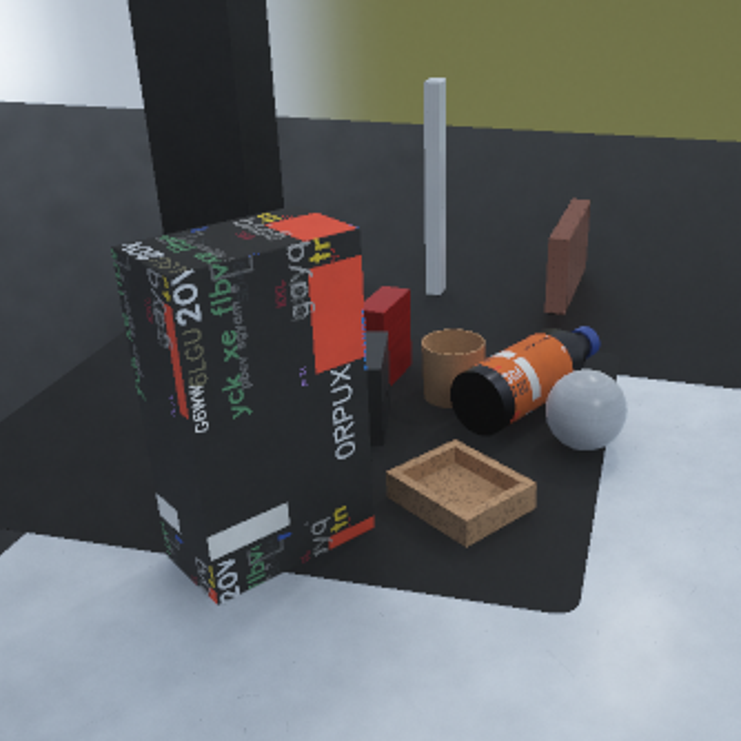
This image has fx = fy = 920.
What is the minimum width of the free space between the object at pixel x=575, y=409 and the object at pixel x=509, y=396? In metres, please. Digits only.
0.018
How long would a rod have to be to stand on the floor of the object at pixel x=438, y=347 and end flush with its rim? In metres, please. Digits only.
0.049
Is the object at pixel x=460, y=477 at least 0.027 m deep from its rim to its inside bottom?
no
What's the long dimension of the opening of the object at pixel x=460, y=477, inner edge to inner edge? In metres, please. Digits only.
0.072
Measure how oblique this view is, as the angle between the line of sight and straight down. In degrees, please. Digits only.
64
